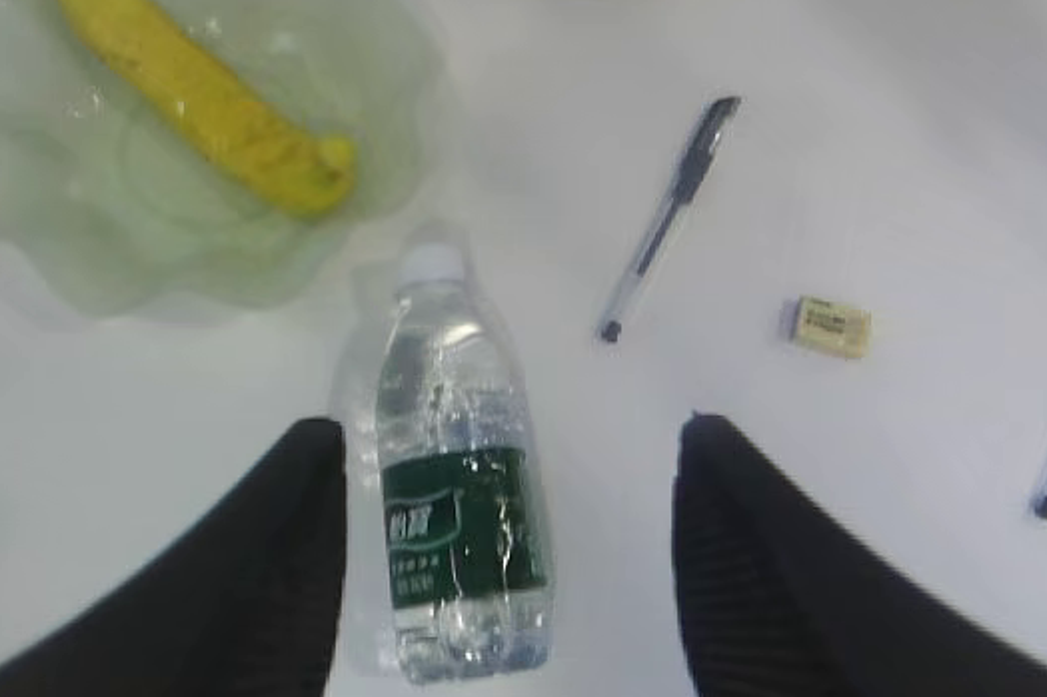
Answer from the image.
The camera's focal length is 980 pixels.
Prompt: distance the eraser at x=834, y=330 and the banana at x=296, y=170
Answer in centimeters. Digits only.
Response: 25.6

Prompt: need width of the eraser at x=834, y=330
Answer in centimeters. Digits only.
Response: 2.4

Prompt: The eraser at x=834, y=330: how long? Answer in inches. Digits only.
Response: 1.3

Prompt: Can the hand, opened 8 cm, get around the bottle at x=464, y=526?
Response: Yep

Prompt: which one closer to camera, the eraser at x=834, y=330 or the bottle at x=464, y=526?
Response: bottle

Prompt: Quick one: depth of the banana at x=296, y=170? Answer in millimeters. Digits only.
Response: 430

